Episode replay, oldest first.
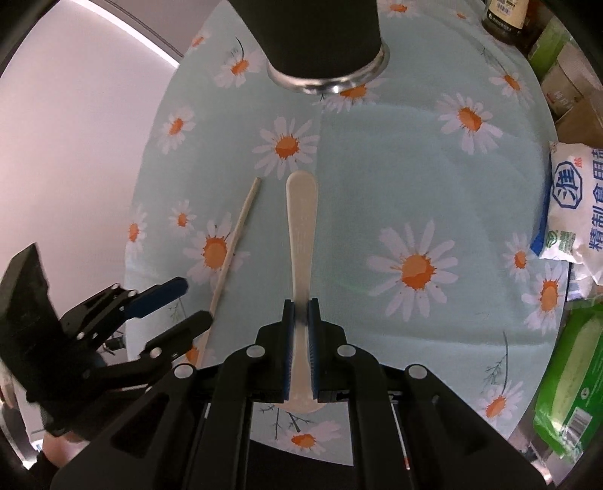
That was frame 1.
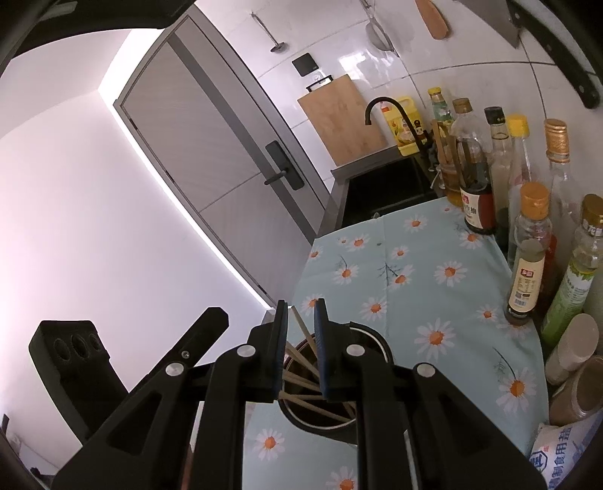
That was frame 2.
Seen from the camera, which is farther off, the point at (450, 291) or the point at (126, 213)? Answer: The point at (126, 213), I'd say.
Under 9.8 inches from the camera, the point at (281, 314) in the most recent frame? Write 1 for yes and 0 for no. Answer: 1
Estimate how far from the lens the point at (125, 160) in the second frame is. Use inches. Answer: I'd say 44.5 inches.
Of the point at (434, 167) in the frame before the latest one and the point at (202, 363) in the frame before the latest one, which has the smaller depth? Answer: The point at (434, 167) in the frame before the latest one, I think.
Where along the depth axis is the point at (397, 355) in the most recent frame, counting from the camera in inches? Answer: 11.8 inches.
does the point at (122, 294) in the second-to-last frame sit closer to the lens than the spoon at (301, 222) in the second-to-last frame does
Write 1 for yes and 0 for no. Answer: 0
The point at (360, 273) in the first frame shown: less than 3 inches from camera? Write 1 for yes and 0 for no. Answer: 0
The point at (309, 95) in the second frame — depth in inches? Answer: Estimated at 32.6 inches.
